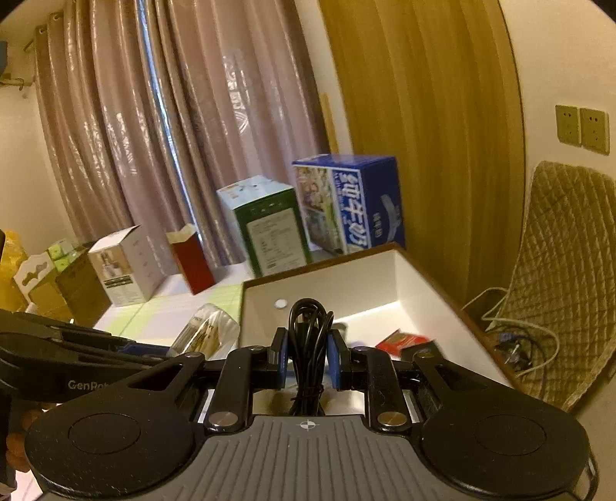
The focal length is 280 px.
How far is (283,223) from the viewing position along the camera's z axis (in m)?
0.551

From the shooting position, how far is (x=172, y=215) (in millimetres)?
1510

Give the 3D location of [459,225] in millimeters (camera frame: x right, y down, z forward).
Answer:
(412, -112, 697)

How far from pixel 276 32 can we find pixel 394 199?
120.8cm

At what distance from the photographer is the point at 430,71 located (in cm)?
51.3

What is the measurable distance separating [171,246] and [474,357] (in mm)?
616

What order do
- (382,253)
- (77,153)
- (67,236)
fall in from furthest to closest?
1. (67,236)
2. (77,153)
3. (382,253)

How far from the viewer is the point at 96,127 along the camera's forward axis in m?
1.222

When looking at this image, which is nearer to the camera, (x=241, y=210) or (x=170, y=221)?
(x=241, y=210)

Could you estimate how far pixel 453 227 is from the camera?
27.54 inches

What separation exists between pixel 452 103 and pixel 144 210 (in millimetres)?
1626

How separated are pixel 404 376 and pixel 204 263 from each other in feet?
2.128

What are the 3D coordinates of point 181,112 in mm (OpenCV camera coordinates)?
(-650, -803, 1241)

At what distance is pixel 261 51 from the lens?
1.137m

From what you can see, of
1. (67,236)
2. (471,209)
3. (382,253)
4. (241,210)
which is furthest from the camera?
(67,236)

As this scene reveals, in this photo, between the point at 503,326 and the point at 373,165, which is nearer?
the point at 373,165

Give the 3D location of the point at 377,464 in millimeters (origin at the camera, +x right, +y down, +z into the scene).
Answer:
(13, 37, 44)

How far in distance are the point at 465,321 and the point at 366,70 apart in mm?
557

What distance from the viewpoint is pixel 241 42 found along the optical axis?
109.7 centimetres

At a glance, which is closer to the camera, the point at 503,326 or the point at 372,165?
the point at 372,165

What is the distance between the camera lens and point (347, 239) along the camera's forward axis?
0.606 m

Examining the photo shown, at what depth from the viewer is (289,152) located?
141.6 centimetres

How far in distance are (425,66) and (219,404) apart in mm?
730
